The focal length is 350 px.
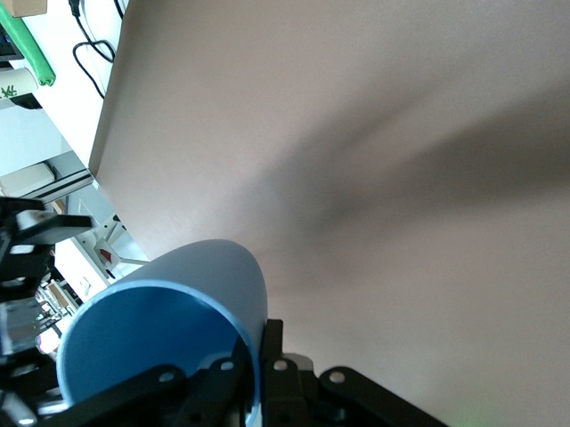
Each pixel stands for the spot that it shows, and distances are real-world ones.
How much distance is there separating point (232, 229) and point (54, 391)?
43.8cm

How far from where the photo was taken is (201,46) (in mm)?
496

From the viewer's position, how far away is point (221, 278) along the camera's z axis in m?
0.14

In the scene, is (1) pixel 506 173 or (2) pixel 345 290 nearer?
(1) pixel 506 173

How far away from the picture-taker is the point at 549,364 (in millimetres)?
391

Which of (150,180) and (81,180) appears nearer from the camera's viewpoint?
(150,180)

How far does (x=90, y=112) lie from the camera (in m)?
0.88

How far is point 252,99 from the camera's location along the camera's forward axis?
1.585ft

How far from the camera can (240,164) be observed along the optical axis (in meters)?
0.58

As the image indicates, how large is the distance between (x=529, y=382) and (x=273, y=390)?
1.535ft

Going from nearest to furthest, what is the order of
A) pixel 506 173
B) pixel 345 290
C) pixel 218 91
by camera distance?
1. pixel 506 173
2. pixel 218 91
3. pixel 345 290

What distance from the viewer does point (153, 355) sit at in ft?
0.56

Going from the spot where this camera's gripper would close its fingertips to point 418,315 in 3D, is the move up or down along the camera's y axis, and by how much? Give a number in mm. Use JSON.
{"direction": "down", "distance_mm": 83}

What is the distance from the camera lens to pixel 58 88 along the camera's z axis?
36.88 inches

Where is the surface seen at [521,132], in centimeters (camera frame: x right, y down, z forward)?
(20.3, -7.1, 29.6)

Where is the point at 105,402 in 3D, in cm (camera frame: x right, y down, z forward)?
(-5.2, 5.4, 9.8)

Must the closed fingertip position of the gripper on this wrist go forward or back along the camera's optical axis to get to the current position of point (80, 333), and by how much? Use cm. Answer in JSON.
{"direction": "back", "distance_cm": 3.2}

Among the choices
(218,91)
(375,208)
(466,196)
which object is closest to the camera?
(466,196)

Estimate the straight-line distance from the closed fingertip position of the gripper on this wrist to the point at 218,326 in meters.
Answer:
0.05

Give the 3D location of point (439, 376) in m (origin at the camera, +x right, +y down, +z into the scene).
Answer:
(0.232, 0.247, 0.522)

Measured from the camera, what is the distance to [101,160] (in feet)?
3.30

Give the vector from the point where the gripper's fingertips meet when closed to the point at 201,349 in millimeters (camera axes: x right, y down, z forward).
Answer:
(-37, 15, 27)

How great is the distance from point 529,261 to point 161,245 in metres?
0.93

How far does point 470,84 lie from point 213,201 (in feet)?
1.68

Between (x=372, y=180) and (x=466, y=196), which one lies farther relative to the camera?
(x=372, y=180)

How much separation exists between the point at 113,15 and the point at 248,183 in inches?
15.03

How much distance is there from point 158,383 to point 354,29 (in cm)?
35.4
